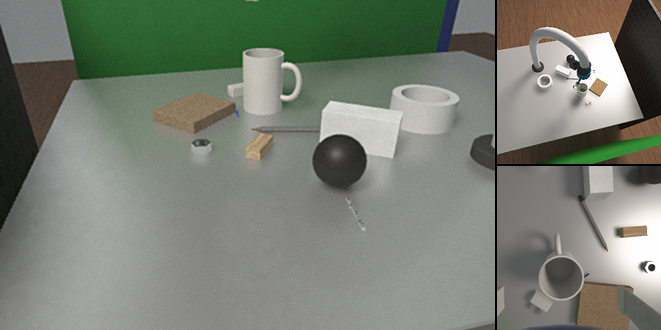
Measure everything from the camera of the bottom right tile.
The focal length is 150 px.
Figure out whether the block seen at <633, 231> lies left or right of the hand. Right!
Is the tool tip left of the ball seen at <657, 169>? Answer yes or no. Yes
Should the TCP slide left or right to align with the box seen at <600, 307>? That's right.
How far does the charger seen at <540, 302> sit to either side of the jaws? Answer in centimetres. My estimate is 4.3 centimetres to the left.
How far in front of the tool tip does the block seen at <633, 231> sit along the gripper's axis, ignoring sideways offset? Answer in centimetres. About 17.8 centimetres, forward only.
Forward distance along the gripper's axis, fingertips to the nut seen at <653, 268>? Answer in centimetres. Approx. 19.0 centimetres.
